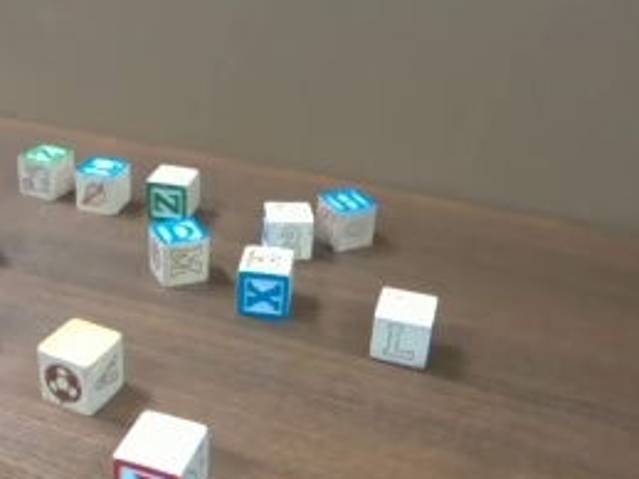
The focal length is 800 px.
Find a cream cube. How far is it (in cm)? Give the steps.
Position in the image: (80, 351)
Endpoints: (80, 319), (80, 411)
Apparent size = 411 - 319 = 92 px
Real size ≈ 4.4 cm
Depth = focal length × real size / apparent size = 800 × 4.4 / 92 = 38.3 cm
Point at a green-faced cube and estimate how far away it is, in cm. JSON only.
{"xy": [45, 171], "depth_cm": 58.8}
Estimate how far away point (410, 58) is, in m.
0.599
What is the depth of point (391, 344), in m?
0.426
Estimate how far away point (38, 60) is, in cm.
71.5
